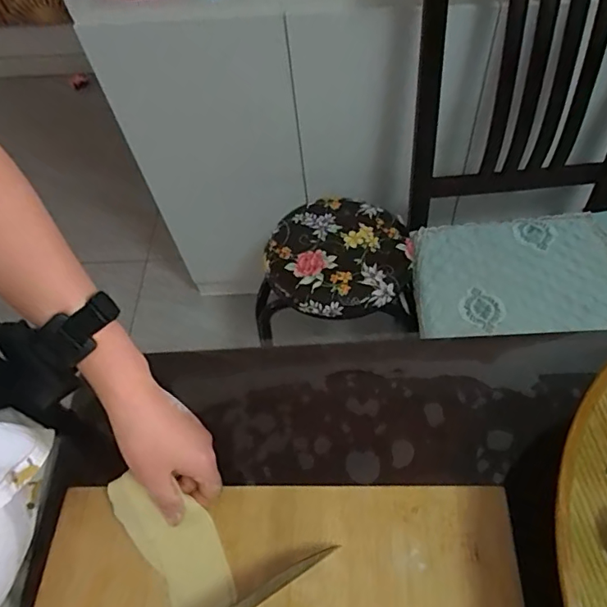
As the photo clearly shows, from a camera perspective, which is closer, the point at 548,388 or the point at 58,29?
the point at 548,388

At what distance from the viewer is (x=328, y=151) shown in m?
1.06

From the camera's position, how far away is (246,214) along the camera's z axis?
44.90 inches

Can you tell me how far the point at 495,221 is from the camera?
3.498ft

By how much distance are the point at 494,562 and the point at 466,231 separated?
0.77 metres

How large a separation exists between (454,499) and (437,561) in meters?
0.06

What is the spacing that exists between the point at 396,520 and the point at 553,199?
871 mm

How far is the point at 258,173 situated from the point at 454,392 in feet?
2.41

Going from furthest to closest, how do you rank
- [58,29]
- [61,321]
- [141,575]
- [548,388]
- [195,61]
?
[58,29] > [195,61] > [548,388] > [141,575] > [61,321]

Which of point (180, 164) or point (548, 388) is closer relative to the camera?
point (548, 388)

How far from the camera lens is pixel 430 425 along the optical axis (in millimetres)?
500

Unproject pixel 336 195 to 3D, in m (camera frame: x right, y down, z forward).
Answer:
(0.075, -0.233, 1.104)

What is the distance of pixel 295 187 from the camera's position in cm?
111.2

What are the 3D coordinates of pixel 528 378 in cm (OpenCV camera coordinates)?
(23.9, 8.0, 51.4)

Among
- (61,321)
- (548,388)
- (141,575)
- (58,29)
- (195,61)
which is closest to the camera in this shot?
(61,321)

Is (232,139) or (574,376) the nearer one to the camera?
(574,376)

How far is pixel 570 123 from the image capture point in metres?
0.99

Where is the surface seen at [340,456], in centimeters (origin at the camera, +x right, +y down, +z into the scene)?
(3.8, 15.4, 49.6)

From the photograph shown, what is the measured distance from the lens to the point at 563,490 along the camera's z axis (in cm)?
33.7

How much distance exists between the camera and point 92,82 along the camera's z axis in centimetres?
232.1

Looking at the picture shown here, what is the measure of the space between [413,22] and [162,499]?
827 millimetres

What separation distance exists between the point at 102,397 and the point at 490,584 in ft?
1.14

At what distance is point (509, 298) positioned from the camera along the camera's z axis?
3.255 ft
